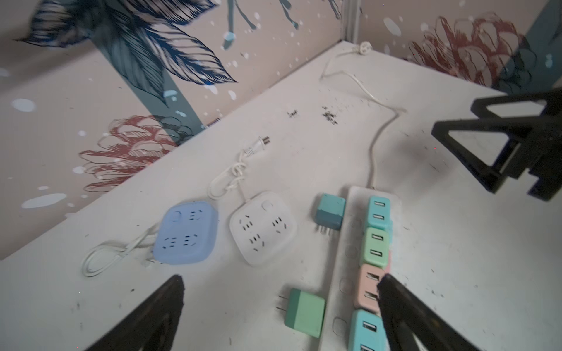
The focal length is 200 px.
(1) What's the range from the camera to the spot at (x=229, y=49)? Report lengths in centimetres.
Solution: roughly 50.1 centimetres
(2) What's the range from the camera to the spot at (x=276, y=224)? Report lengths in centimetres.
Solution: roughly 31.5 centimetres
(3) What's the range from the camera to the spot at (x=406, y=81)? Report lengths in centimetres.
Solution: roughly 49.0 centimetres
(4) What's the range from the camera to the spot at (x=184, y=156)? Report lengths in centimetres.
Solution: roughly 49.1 centimetres
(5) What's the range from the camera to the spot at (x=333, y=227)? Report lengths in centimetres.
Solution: roughly 31.5 centimetres
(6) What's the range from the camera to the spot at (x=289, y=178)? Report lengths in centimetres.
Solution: roughly 39.7 centimetres
